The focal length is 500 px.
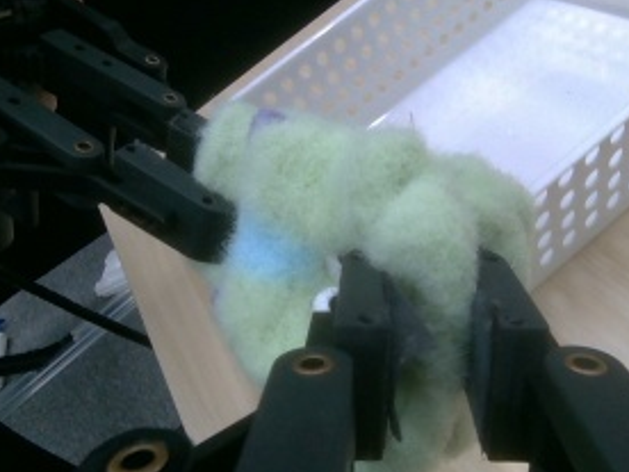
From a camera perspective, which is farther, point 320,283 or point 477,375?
point 320,283

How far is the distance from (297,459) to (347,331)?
24mm

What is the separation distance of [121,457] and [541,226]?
19.6 centimetres

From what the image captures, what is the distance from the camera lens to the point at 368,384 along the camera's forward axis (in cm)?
7.3

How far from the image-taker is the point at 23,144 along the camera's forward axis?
145 millimetres

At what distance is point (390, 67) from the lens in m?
0.365

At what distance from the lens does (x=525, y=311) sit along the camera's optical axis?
74 mm

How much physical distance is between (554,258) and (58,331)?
5.011ft

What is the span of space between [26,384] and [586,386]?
1627 millimetres

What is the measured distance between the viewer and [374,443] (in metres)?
0.075

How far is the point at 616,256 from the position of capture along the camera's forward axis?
0.236m

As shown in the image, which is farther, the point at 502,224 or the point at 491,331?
the point at 502,224

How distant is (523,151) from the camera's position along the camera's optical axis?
0.303 meters

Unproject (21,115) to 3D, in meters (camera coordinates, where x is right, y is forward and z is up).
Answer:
(-0.079, 0.146, 0.033)

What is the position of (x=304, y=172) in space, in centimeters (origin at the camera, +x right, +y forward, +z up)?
(-0.2, 11.9, 1.5)

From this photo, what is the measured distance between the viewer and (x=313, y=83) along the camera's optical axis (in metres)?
0.347

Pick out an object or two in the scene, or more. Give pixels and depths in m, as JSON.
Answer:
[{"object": "cloth", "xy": [370, 206], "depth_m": 0.096}]

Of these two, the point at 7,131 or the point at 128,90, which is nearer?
the point at 7,131
